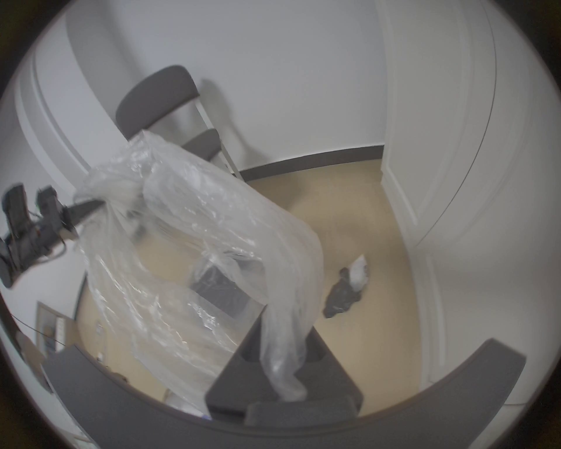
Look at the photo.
i need the depth for pixel (221, 97)
Use centimetres.
=> About 56.3 cm
Quick one: depth of pixel (338, 349)? Use centimetres.
=> About 37.2 cm
Is pixel (235, 148) farther from the camera than pixel (327, 243), or is it the other way around?
=> Pixel (235, 148)
Between pixel (290, 169) and pixel (380, 206), what's closest to the camera?
=> Pixel (380, 206)
Can you tell how far pixel (371, 204) is from the camera? Use centimetres.
=> About 62.0 cm
